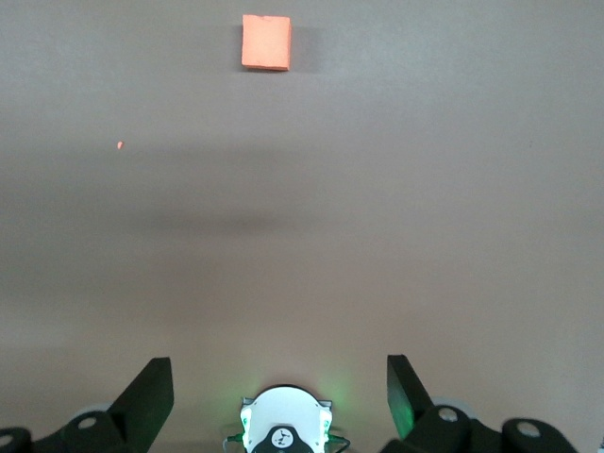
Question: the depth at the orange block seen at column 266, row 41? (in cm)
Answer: 49.5 centimetres

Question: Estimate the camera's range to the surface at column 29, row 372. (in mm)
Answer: 749 millimetres

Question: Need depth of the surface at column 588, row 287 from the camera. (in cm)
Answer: 65.0 centimetres

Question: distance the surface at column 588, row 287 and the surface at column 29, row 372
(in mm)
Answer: 1100 millimetres

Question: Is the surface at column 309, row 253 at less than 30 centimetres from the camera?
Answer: No

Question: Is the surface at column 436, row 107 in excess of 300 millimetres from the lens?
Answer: Yes

